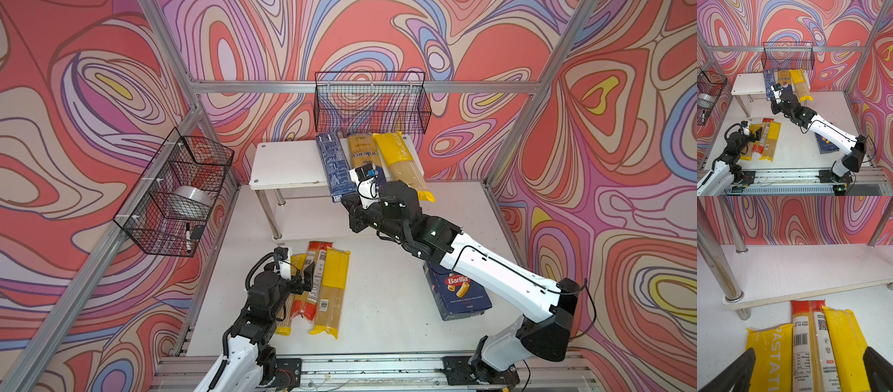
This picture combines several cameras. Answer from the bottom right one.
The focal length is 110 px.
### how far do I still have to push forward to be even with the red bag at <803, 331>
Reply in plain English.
9.9 cm from the fingertips.

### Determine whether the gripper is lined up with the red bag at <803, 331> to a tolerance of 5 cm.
no

